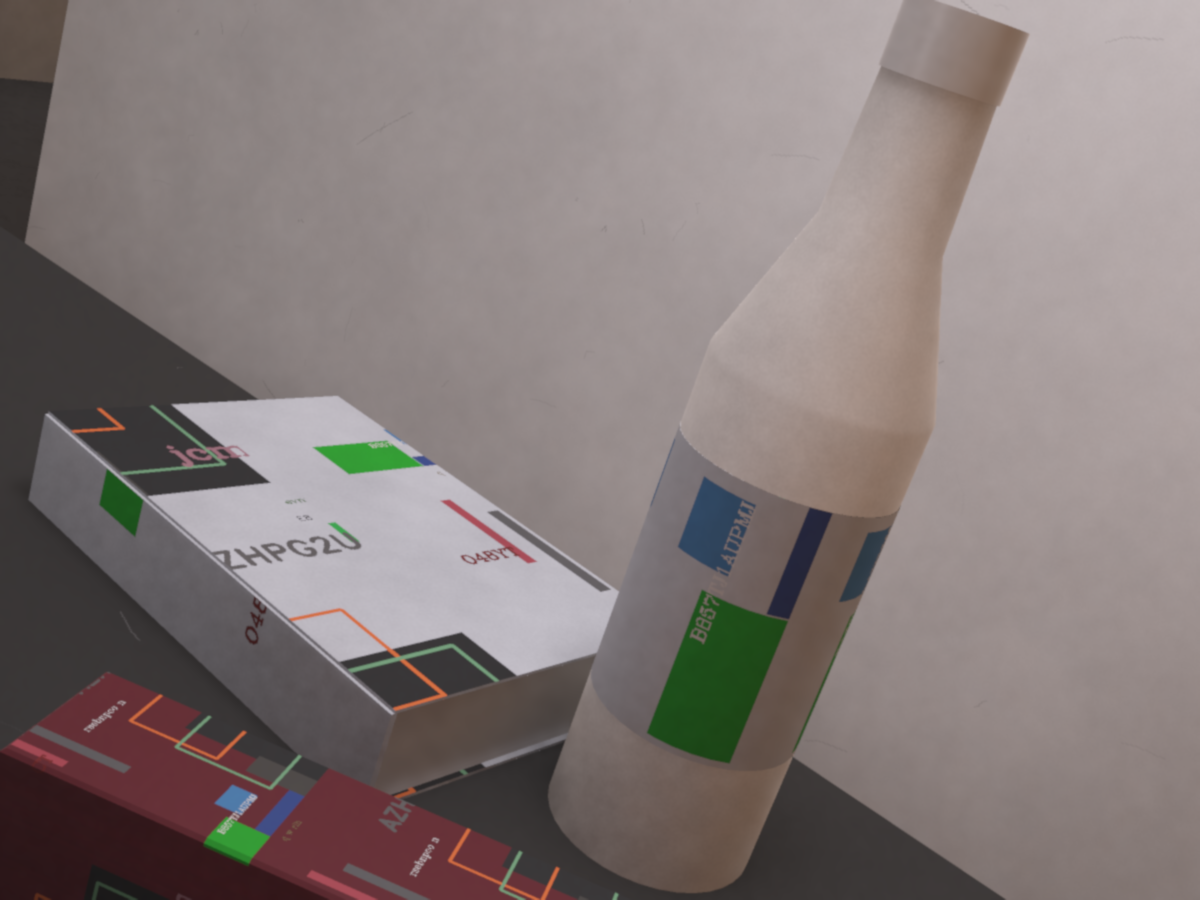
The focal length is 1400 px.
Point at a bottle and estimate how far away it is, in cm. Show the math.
Location: (783, 483)
Opposite edges: (687, 404), (908, 485)
Apparent span = sqrt((908 - 687)**2 + (485 - 404)**2) = 235 px
Real span ~ 5.8 cm
Depth = focal length * real span / apparent span = 1400 * 5.8 / 235 = 34.6 cm
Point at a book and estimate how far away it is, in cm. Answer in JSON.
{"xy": [332, 580], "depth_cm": 40.2}
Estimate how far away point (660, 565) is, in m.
0.35
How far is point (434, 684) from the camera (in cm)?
36.8
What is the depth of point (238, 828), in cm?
26.7
